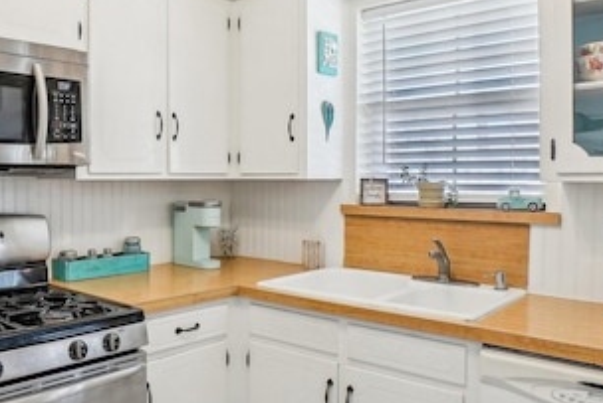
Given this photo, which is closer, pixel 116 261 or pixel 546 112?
pixel 546 112

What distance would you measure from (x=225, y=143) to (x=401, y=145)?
83 cm

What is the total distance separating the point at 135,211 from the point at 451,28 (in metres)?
1.66

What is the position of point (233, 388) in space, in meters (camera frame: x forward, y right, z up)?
(2.41, -0.29, -0.75)

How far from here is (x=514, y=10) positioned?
2.54 metres

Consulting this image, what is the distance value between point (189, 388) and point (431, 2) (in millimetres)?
1940

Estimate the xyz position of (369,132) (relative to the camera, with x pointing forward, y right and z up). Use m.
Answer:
(2.93, 0.31, 0.34)

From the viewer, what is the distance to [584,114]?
2.04 metres

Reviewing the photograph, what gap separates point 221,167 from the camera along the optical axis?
283 centimetres

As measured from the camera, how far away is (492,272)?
2453 mm

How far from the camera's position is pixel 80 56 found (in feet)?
6.94

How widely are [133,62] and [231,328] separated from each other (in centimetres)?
118

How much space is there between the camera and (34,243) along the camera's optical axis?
2236mm

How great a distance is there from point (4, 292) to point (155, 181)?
0.96 m

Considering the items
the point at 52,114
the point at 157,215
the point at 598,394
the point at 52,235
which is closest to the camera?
the point at 598,394

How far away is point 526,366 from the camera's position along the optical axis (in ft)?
5.89

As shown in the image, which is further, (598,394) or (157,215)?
(157,215)

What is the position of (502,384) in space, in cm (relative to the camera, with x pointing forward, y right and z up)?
(184, 57, -53)

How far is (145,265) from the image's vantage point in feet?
8.76

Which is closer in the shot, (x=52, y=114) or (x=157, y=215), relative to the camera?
(x=52, y=114)

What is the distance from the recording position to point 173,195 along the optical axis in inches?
118

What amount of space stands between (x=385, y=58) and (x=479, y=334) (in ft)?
4.86

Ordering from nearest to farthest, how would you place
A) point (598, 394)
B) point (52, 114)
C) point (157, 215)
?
point (598, 394) → point (52, 114) → point (157, 215)
